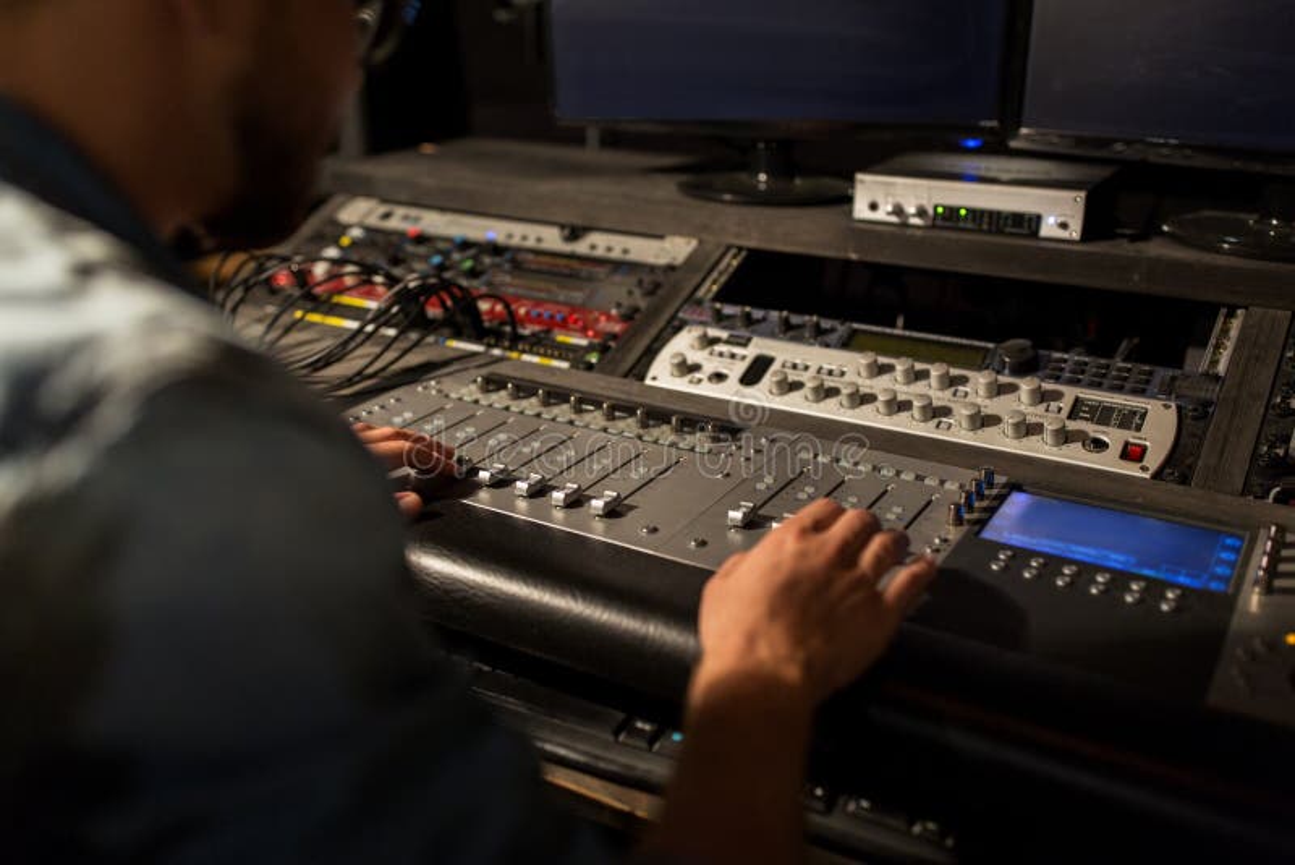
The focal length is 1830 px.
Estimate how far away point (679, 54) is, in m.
1.950
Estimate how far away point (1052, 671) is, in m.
1.310
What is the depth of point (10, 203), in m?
1.062
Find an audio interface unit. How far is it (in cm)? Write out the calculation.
Pixel: (921, 396)
Opposite edges: (659, 357), (1174, 439)
Apparent span = √((1174 - 659)² + (439 - 357)²) = 521 px
Real span ≈ 47.7 cm
Depth = focal length × real span / apparent span = 1830 × 47.7 / 521 = 167.5 cm
